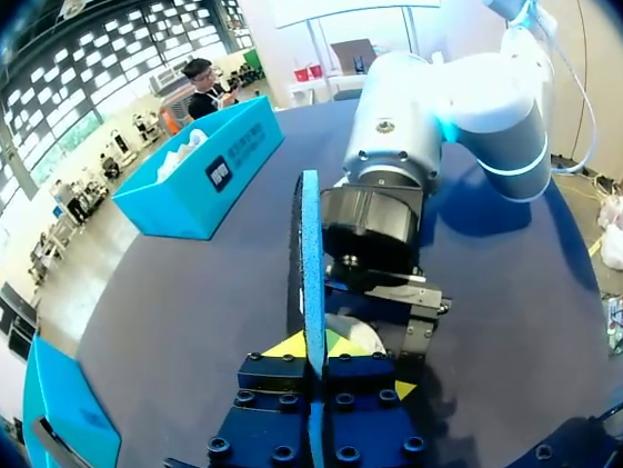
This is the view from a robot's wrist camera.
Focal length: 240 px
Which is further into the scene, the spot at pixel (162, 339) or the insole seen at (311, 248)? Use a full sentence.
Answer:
Between the spot at pixel (162, 339) and the insole seen at (311, 248), the more distant from the lens is the spot at pixel (162, 339).
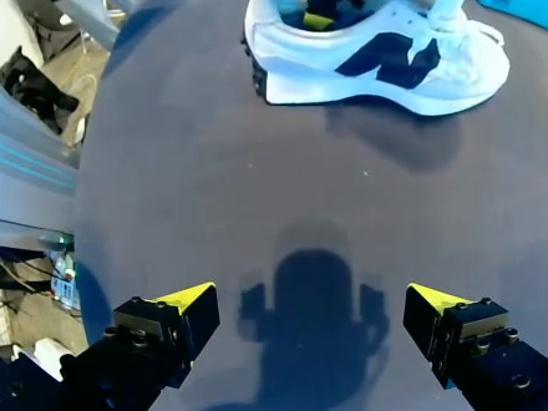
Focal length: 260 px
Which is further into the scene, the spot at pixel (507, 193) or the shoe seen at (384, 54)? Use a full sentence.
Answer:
Between the spot at pixel (507, 193) and the shoe seen at (384, 54), the more distant from the lens is the spot at pixel (507, 193).
